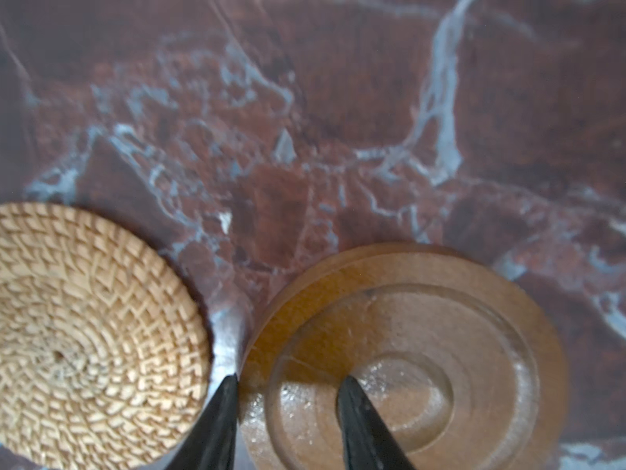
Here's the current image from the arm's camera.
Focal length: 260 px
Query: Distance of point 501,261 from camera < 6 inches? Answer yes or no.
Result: yes
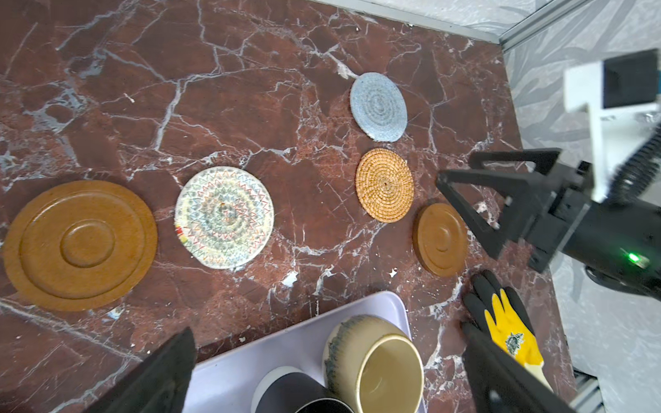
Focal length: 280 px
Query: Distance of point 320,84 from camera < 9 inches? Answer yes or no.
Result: no
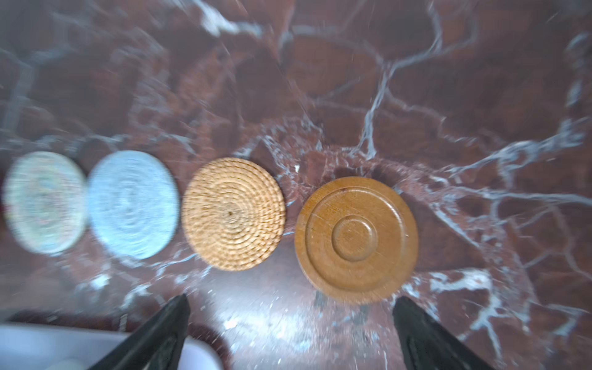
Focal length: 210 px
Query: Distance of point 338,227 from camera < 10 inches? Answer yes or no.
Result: yes
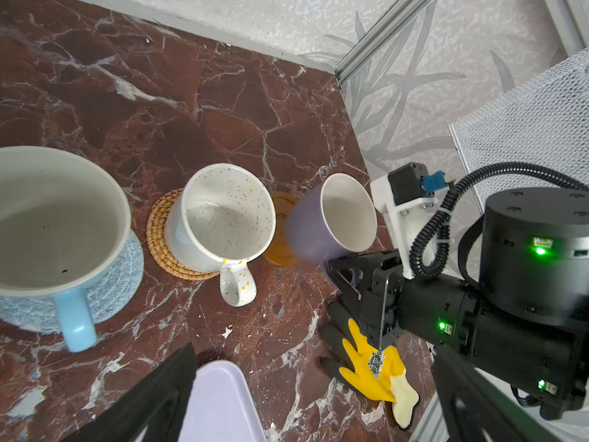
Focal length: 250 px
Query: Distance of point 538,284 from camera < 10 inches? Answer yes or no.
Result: yes
